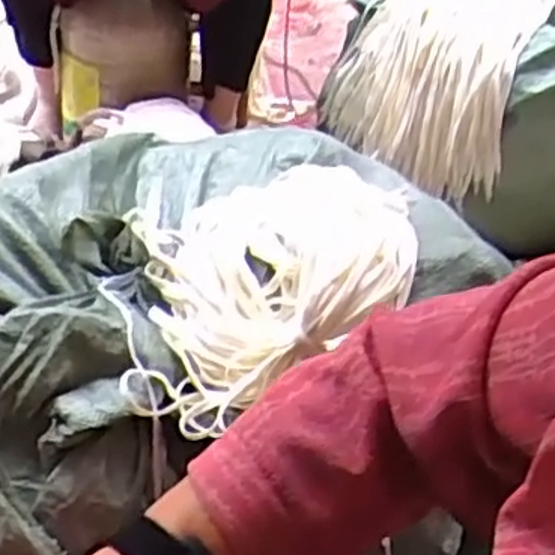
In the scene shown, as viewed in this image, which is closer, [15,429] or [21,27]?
[15,429]

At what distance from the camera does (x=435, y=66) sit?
4.356 ft

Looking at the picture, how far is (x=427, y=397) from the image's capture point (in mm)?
390

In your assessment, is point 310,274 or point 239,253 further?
point 239,253

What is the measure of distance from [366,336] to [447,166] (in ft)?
3.035

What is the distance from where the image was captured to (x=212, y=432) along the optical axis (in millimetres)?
707

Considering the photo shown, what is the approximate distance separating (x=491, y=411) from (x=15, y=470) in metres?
0.476

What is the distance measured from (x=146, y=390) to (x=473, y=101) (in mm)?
775

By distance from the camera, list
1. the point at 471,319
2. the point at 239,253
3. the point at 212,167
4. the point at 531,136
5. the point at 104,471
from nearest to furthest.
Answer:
the point at 471,319, the point at 104,471, the point at 239,253, the point at 212,167, the point at 531,136

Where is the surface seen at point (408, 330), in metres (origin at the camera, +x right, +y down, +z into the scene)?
(0.061, 0.025, 0.420)

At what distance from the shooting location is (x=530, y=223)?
4.524ft

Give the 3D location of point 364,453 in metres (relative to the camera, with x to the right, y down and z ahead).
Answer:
(0.039, 0.079, 0.402)

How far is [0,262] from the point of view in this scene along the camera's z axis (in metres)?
0.790

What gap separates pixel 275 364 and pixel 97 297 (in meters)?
0.180

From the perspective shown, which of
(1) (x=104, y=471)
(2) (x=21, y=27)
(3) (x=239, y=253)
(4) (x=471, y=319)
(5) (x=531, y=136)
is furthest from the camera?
(2) (x=21, y=27)

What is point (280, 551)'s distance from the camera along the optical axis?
0.407 metres

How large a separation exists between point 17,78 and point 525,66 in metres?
0.967

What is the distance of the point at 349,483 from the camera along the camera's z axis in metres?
0.405

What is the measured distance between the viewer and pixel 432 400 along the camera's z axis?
385 mm

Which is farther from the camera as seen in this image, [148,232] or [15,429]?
[148,232]

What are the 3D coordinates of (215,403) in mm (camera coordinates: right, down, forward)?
(-49, 101, 721)

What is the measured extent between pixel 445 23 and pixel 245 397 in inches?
32.29

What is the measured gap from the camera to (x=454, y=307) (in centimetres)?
41.3
